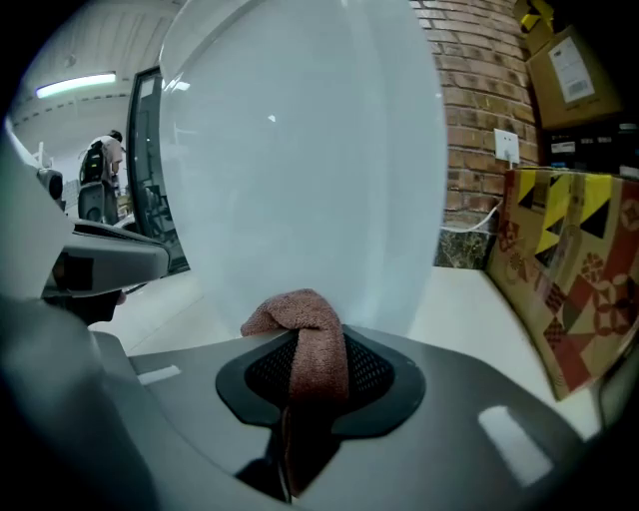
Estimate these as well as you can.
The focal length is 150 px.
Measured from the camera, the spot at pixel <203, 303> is 376 mm away.
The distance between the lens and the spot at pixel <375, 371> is 62 mm.
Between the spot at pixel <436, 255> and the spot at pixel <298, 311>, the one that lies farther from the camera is the spot at pixel <436, 255>.
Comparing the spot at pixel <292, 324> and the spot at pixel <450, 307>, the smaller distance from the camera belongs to the spot at pixel <292, 324>.
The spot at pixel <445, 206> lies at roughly 349 mm from the camera.
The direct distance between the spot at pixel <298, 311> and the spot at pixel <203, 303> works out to 462 mm.
